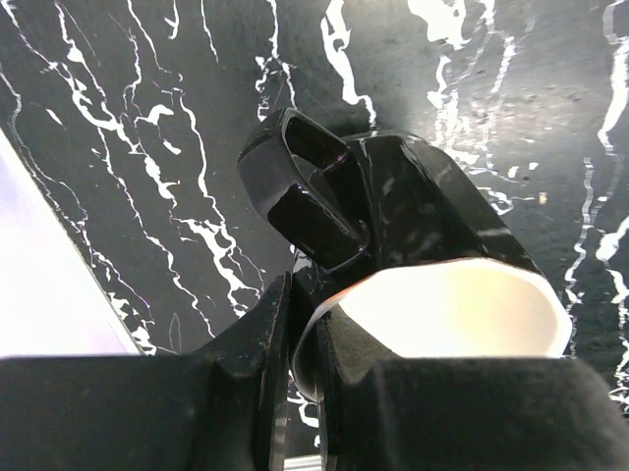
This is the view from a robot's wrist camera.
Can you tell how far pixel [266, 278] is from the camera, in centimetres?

27.6cm

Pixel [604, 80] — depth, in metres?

0.205m

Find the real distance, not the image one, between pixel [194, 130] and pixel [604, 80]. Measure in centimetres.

22.8cm

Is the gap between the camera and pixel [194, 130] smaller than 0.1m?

no

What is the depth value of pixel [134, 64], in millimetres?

208mm

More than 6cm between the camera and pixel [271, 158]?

yes

